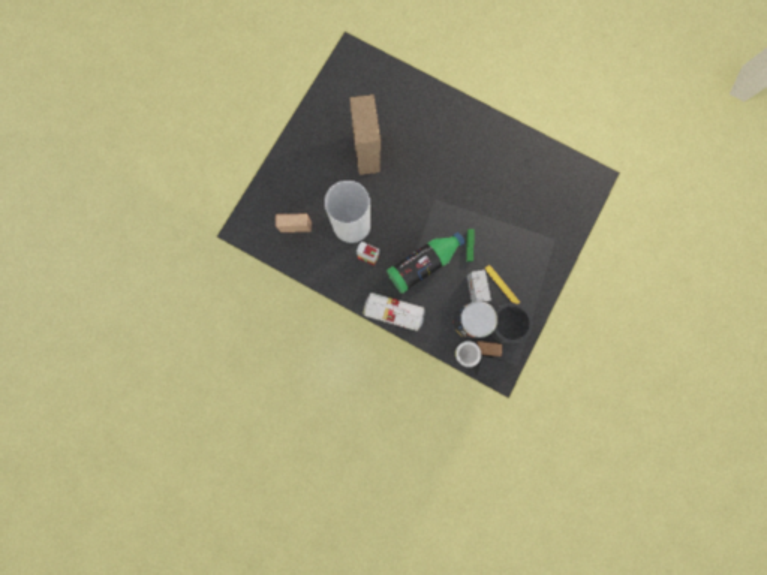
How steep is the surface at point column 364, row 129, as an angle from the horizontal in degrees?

0

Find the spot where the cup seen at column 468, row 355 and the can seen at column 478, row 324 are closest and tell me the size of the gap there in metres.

0.013

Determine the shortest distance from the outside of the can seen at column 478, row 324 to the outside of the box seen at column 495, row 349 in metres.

0.014

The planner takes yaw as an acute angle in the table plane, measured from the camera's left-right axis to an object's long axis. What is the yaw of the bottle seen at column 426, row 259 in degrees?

34

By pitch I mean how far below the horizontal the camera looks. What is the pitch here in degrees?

82

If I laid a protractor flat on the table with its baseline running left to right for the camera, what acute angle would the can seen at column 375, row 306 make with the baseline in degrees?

16

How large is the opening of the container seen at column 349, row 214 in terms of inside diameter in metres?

0.088

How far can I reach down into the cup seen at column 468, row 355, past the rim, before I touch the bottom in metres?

0.065

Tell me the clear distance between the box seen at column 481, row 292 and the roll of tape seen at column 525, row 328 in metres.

0.024

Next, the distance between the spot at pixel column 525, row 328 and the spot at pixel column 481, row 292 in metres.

0.134

